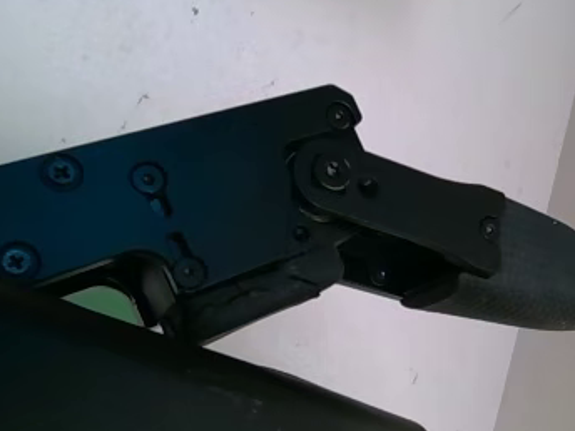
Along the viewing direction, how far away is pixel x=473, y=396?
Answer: approximately 56.5 centimeters
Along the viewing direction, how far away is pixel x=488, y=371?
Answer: approximately 59.3 centimeters
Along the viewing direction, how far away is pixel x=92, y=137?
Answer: approximately 26.1 centimeters
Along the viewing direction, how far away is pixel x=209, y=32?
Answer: approximately 30.7 centimeters
